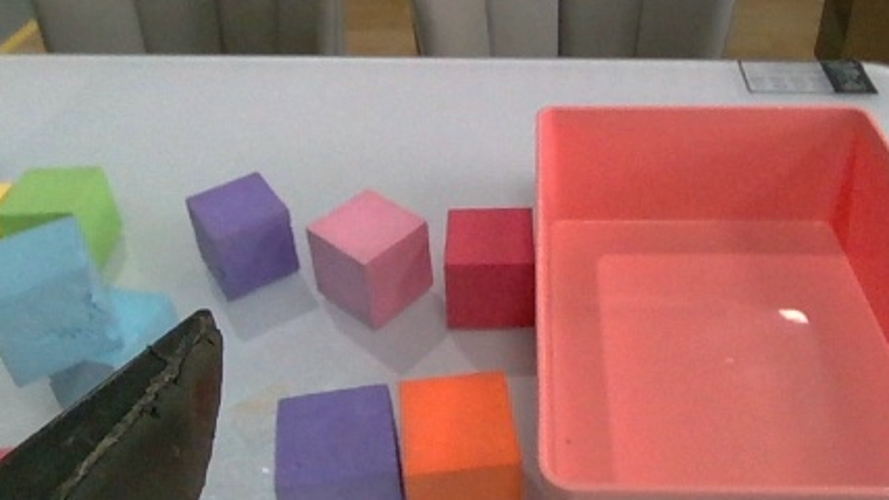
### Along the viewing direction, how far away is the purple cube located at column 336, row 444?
~42.8 cm

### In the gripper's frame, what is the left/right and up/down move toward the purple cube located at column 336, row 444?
left 9.2 cm, down 27.2 cm

